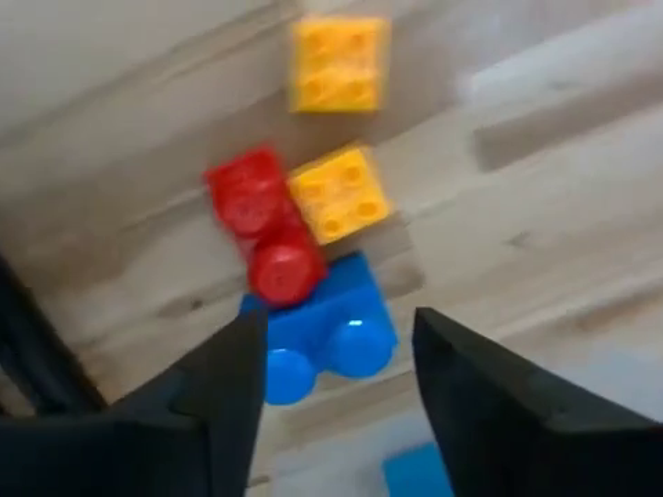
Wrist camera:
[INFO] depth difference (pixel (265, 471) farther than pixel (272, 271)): 8.6 cm.
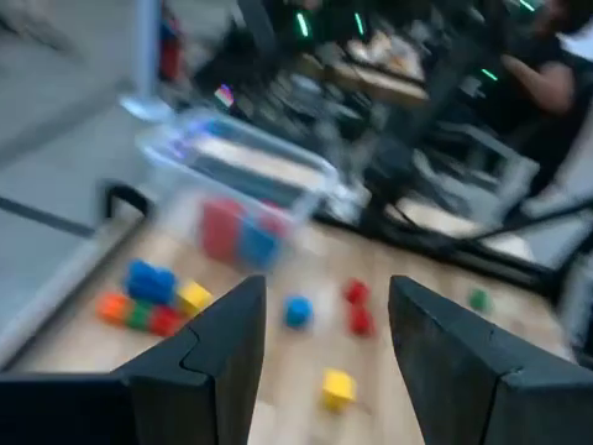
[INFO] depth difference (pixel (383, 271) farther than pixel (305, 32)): 28.7 cm.
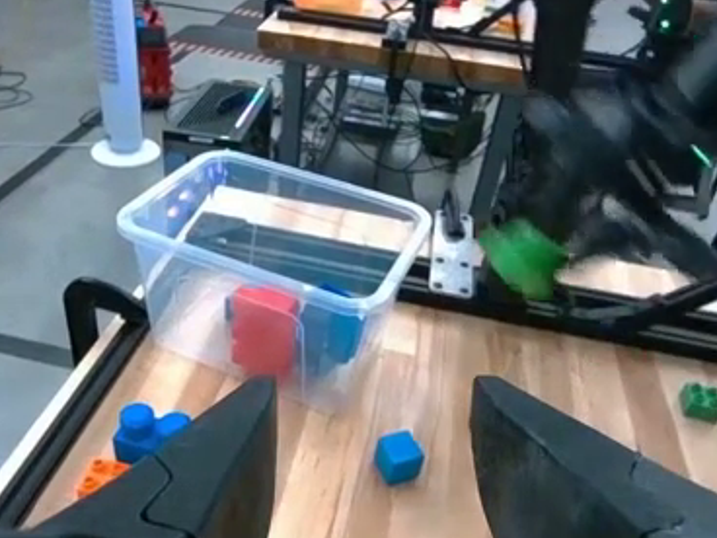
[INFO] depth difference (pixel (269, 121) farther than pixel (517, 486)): 214.4 cm.
